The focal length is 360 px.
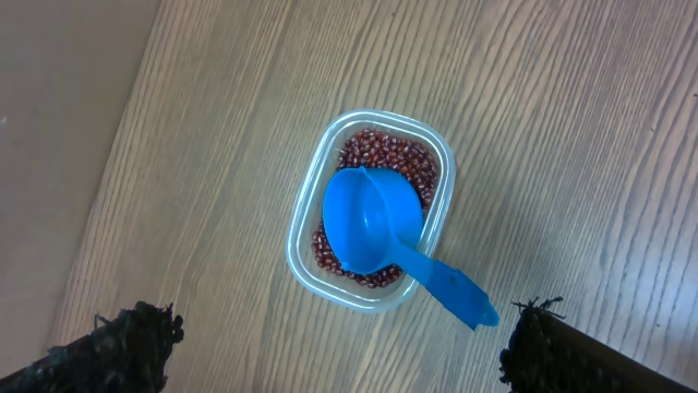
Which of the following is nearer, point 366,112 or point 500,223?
point 366,112

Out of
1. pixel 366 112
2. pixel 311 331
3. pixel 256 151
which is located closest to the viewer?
pixel 366 112

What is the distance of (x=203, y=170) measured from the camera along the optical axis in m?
0.403

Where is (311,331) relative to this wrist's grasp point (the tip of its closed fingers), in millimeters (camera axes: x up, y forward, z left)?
(-107, 271, 36)

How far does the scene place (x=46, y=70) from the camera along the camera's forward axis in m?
0.346

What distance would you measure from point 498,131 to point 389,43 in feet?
0.465

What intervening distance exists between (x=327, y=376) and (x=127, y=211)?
30.2cm

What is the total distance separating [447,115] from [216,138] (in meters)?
0.254

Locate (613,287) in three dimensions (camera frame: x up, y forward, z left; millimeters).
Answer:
(-82, 309, -236)

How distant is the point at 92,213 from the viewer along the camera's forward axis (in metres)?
0.434

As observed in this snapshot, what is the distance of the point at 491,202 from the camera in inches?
13.17

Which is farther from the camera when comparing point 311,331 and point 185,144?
point 185,144

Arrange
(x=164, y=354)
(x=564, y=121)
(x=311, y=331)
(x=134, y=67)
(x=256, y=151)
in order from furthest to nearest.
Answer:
1. (x=134, y=67)
2. (x=256, y=151)
3. (x=311, y=331)
4. (x=564, y=121)
5. (x=164, y=354)

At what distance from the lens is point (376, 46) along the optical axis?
366 millimetres

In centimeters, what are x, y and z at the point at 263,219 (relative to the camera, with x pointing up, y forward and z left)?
(-2.7, 38.4, 9.0)

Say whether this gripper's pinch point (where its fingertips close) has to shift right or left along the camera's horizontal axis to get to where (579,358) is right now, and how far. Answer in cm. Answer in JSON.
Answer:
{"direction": "right", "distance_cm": 4.7}

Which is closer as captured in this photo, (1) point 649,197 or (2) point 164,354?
(2) point 164,354

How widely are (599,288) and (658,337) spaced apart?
5.8cm

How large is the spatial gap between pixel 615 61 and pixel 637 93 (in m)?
0.034

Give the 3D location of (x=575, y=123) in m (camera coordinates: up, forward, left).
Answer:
(0.065, 0.322, -0.211)

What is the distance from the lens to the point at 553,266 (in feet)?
1.050

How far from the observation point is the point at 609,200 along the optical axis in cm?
31.3

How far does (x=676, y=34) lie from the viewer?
12.13 inches

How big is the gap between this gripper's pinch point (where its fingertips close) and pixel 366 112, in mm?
221

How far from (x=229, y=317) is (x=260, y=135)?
0.202m

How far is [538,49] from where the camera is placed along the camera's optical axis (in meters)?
0.332

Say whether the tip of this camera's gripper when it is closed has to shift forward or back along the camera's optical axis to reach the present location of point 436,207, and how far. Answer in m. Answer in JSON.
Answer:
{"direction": "forward", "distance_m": 0.186}
